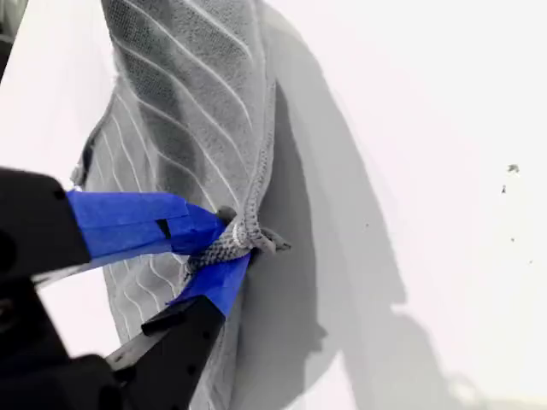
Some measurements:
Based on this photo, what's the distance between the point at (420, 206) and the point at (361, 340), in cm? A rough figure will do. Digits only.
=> 7
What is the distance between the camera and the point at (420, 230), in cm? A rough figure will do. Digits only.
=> 18
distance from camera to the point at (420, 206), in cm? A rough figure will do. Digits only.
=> 18
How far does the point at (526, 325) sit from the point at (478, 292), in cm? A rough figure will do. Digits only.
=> 2
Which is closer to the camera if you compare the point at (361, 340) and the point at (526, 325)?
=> point at (526, 325)
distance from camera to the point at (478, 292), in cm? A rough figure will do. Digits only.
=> 16
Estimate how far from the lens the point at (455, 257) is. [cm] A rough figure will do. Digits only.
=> 17
